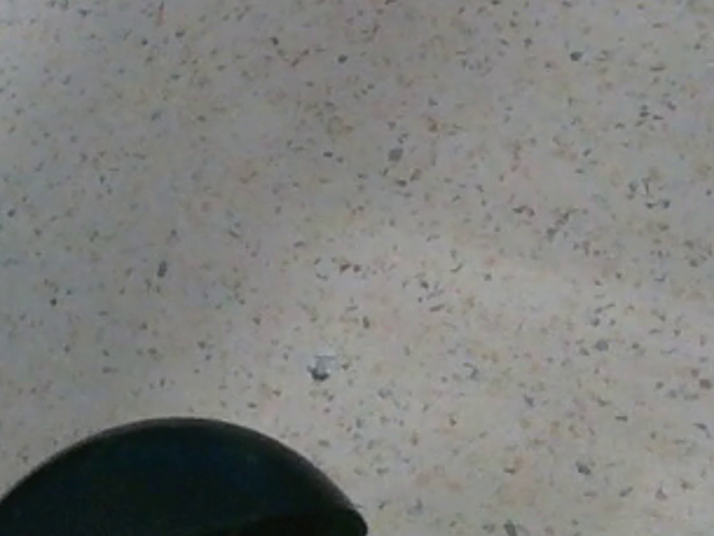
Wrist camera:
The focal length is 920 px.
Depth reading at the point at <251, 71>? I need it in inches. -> 12.3 inches
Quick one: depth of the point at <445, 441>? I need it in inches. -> 10.7 inches
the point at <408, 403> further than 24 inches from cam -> no
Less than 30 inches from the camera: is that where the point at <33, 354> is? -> yes
